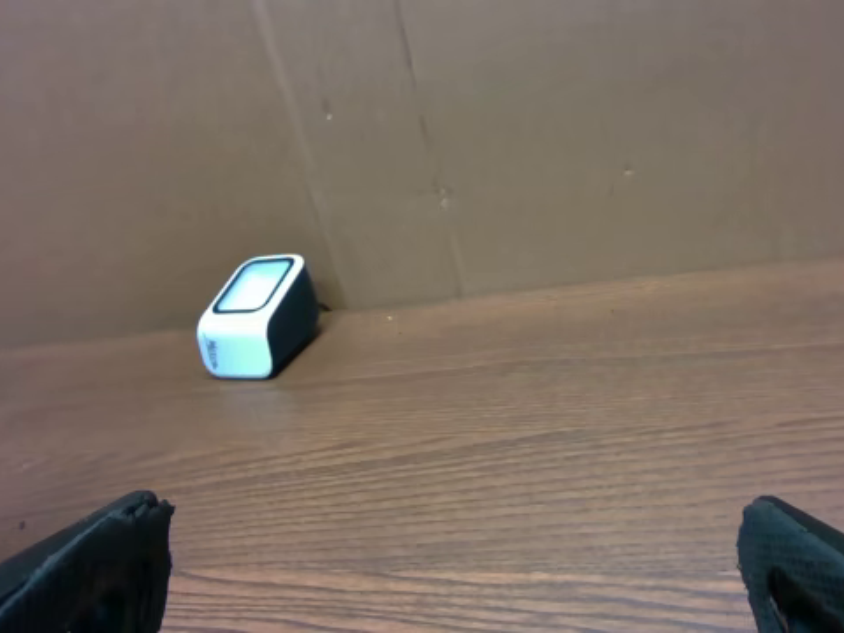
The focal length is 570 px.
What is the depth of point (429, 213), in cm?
62.8
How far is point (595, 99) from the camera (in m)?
0.544
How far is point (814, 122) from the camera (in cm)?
51.7
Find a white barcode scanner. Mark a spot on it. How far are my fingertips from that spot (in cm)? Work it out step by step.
Where the fingertips would meet: at (466, 523), depth ≈ 9.5 cm
White barcode scanner: at (255, 327), depth ≈ 55.2 cm
Ahead = object depth - fingertip depth = 55.2 - 9.5 = 45.7 cm
Right of the fingertips ≈ -20.5 cm
Down from the fingertips ≈ -2.1 cm
Straight-line distance = sqrt(ahead^2 + right^2 + down^2) = sqrt(45.7^2 + (-20.5)^2 + (-2.1)^2) = 50.1 cm
